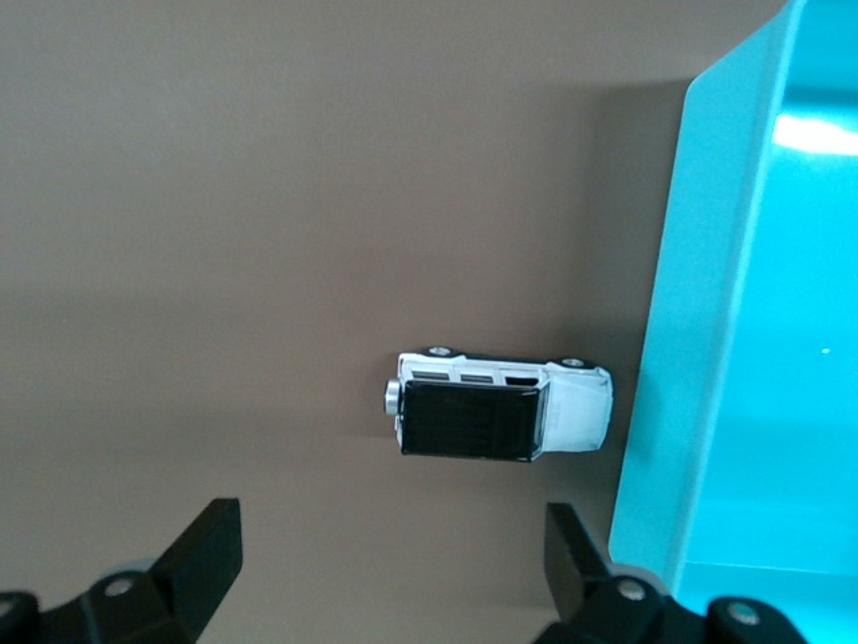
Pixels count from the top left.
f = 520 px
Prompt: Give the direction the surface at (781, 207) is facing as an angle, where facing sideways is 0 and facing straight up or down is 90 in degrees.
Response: 90

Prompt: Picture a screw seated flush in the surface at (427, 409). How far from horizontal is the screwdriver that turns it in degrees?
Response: 88

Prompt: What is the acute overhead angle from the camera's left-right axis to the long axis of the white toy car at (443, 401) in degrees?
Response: 5

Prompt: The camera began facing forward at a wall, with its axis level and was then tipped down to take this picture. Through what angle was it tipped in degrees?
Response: 78

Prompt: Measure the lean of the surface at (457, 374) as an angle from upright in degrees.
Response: 8

